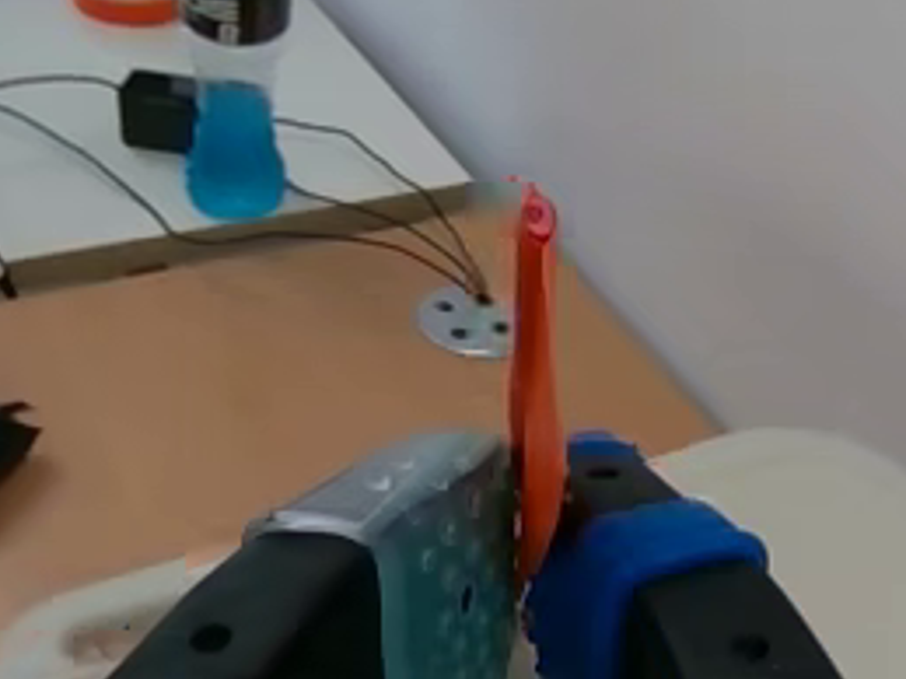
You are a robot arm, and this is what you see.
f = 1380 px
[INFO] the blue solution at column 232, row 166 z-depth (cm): 95.3
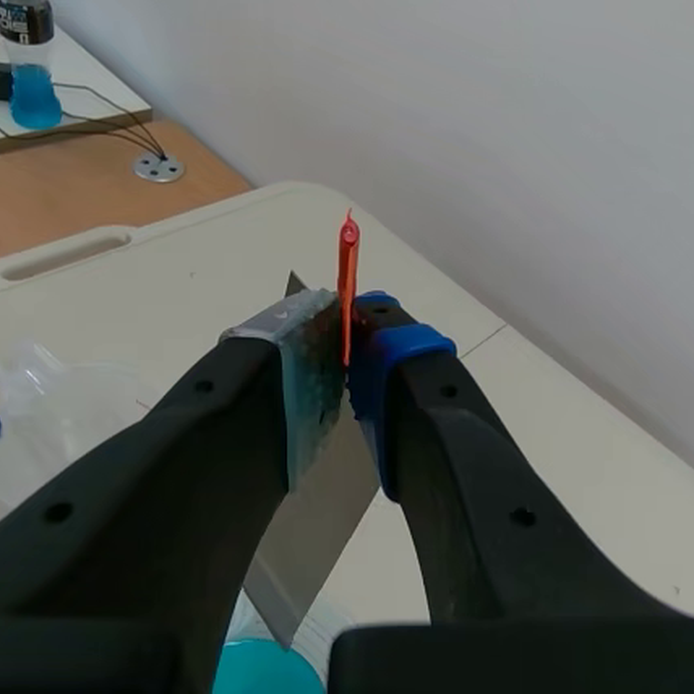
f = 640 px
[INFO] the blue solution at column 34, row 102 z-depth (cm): 94.4
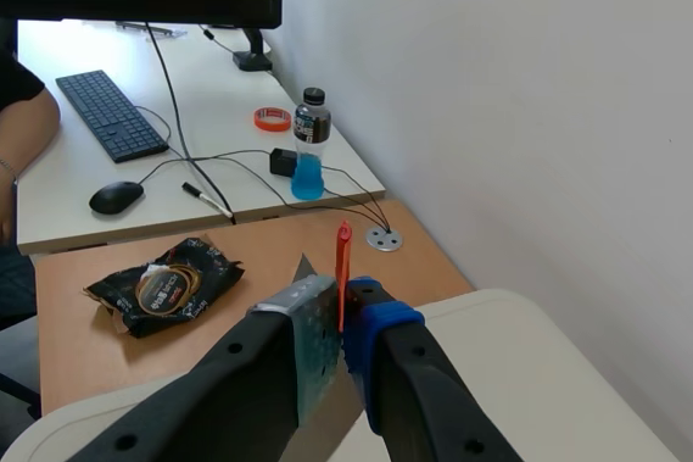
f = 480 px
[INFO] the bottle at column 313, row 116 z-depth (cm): 86.9
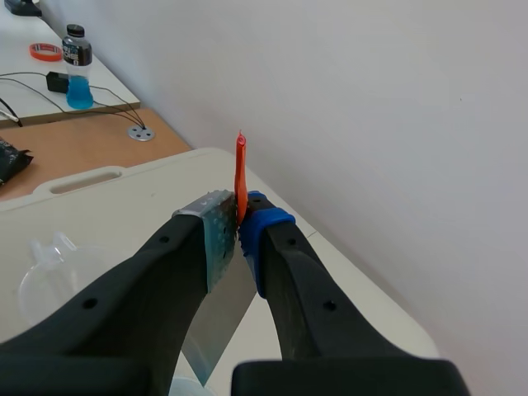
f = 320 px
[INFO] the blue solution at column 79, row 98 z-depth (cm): 92.9
